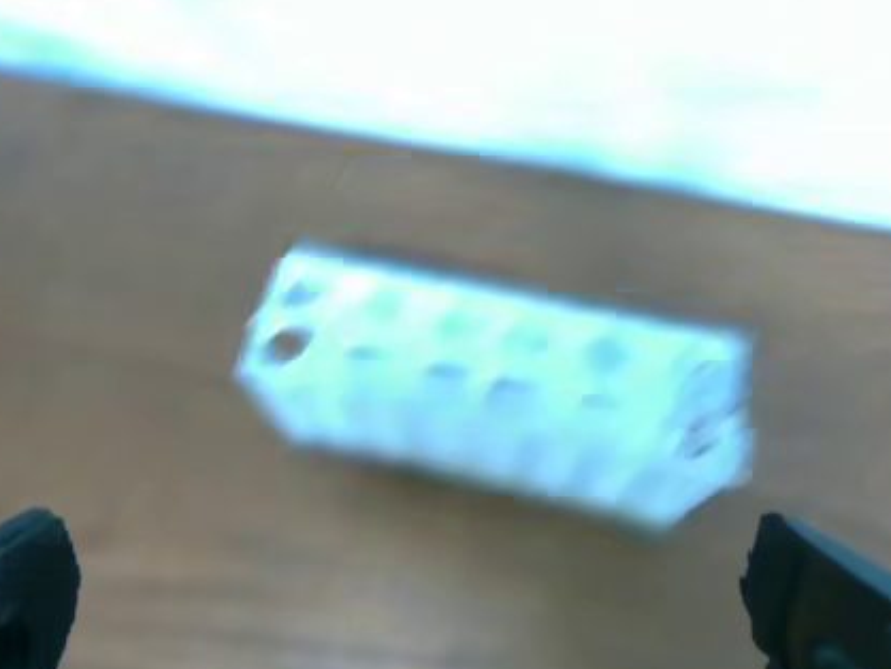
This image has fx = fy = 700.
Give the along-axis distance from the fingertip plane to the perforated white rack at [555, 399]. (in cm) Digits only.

13.5

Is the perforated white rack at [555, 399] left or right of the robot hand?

right

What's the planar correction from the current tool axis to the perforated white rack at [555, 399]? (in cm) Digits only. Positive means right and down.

[4.9, 6.1]

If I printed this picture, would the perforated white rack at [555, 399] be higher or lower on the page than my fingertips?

higher

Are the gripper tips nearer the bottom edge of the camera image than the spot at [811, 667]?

no

